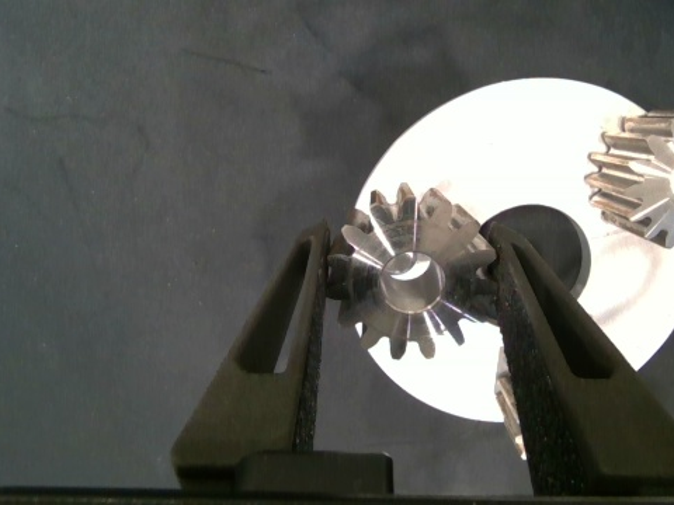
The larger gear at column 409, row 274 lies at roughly 10.9cm from the camera.
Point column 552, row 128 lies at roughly 15.5cm from the camera.
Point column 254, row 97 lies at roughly 16.4cm from the camera.
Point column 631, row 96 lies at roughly 15.8cm from the camera.
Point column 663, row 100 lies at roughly 15.8cm from the camera.
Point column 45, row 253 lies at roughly 18.3cm from the camera.
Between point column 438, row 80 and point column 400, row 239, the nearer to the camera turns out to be point column 400, row 239.
